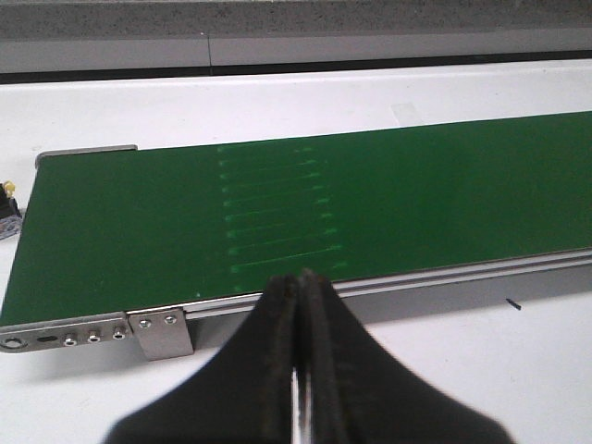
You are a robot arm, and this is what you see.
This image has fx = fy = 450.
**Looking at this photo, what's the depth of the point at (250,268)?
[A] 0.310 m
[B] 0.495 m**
[A] 0.310 m

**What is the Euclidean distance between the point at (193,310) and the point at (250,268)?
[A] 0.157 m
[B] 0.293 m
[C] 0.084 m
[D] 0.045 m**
[D] 0.045 m

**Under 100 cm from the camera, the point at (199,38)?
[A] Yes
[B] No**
[A] Yes

